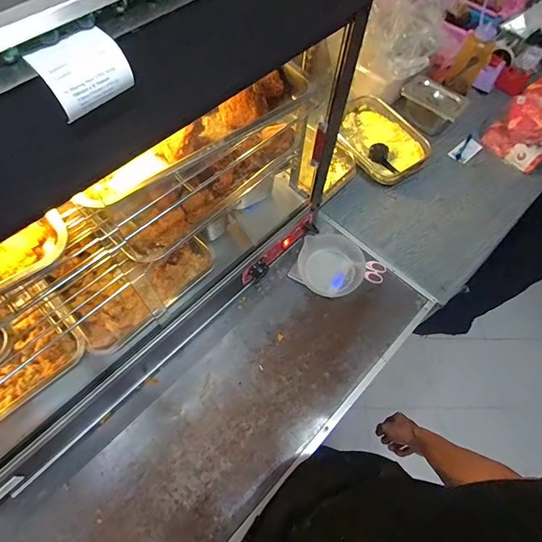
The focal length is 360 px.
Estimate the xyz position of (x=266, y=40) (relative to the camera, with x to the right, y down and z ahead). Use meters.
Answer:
(-0.005, -0.244, 0.386)

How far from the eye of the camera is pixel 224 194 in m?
0.686

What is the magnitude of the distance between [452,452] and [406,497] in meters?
0.236

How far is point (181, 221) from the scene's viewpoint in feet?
2.032

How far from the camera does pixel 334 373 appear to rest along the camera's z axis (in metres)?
0.796

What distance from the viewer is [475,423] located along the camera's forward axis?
1.521 m

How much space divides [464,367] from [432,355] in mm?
132

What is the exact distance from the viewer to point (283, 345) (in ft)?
2.665

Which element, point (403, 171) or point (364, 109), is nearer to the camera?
point (403, 171)

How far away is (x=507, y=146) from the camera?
1057mm

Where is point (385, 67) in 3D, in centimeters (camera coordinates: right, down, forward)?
(32.9, -58.3, 104.4)

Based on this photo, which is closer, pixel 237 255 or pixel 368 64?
pixel 237 255

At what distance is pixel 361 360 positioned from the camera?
80.7 centimetres

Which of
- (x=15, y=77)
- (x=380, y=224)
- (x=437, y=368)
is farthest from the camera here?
(x=437, y=368)

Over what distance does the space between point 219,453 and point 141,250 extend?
0.421 metres

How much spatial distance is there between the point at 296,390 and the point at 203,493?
261mm

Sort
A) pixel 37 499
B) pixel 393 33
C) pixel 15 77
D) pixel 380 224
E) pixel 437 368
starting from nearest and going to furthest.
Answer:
1. pixel 15 77
2. pixel 37 499
3. pixel 380 224
4. pixel 393 33
5. pixel 437 368

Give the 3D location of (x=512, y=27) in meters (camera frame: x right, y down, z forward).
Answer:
(0.851, -0.858, 1.284)

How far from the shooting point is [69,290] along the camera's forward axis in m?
0.695

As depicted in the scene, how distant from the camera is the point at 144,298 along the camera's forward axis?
0.698 meters

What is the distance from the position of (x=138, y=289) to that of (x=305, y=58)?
50.1 centimetres

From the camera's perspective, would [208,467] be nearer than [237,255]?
Yes

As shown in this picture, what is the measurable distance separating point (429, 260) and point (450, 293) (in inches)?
3.74
